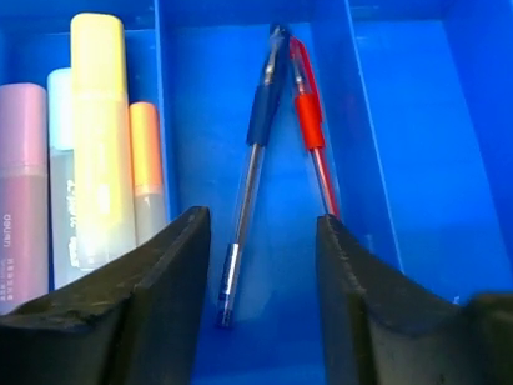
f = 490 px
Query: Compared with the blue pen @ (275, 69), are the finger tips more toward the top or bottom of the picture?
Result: Bottom.
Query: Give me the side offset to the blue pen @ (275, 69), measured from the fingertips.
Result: Right by 0.3 centimetres.
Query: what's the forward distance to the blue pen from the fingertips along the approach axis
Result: 12.1 centimetres.
